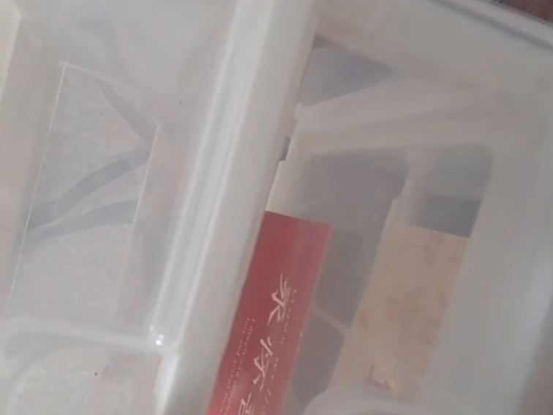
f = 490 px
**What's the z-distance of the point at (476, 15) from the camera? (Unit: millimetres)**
approx. 108 millimetres

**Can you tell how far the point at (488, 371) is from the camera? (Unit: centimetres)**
approx. 11.3 centimetres

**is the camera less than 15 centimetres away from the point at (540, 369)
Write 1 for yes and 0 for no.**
1

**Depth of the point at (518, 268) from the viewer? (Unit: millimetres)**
approx. 114 millimetres

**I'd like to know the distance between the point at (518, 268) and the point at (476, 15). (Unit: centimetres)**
approx. 4.7 centimetres

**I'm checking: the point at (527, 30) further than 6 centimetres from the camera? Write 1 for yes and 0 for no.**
1

